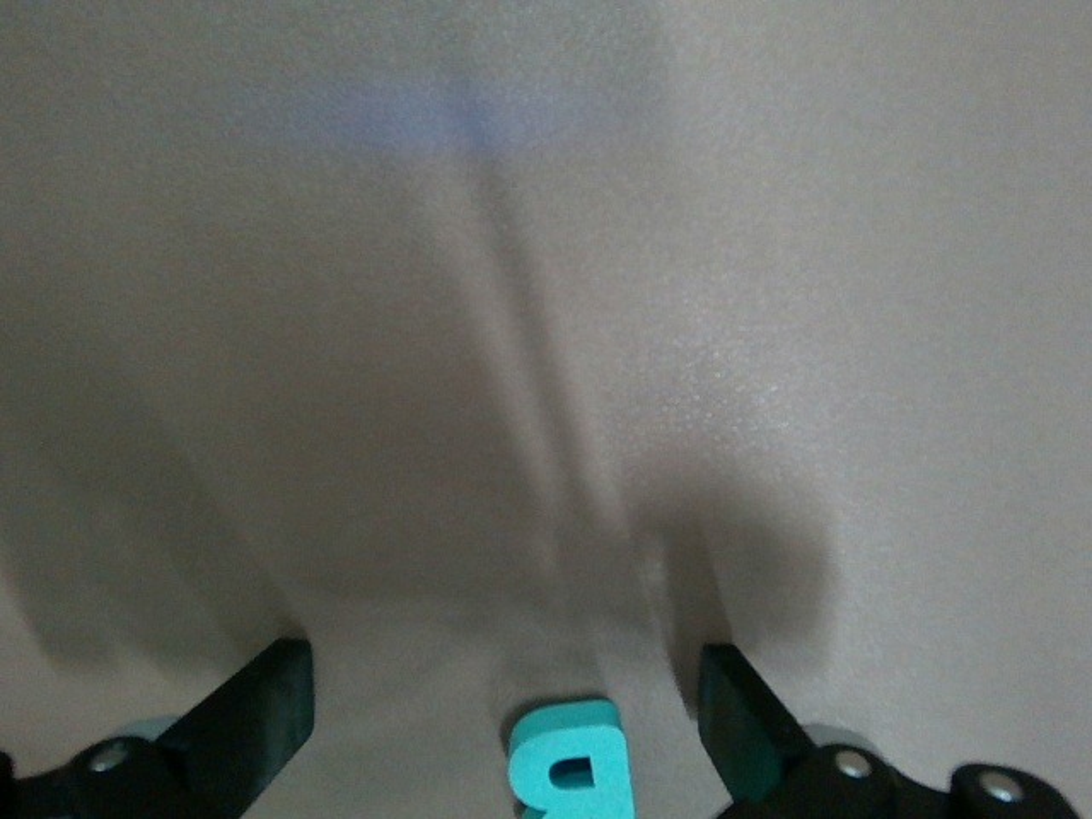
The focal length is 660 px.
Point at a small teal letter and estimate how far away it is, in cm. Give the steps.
Location: (567, 749)
Edges: (509, 759), (627, 759)
Apparent span = 627 - 509 = 118 px
True span ≈ 2.4 cm
Depth = focal length · true span / apparent span = 660 · 2.4 / 118 = 13.4 cm
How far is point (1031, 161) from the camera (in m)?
0.113
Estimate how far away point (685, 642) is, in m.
0.137
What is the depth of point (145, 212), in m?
0.115
